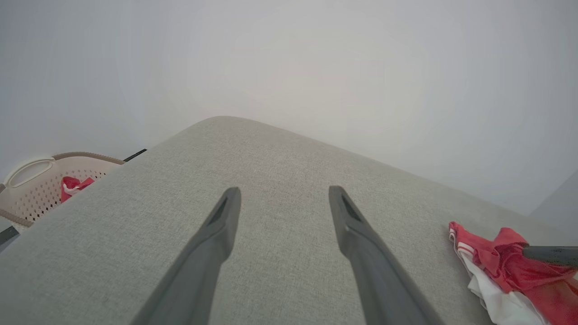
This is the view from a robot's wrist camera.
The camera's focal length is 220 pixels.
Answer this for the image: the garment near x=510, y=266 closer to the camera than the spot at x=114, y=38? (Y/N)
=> Y.
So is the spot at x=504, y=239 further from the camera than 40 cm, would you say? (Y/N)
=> N.
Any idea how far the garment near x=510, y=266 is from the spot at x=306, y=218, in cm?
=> Roughly 23.3 cm.
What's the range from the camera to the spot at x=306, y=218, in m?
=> Roughly 0.283 m.
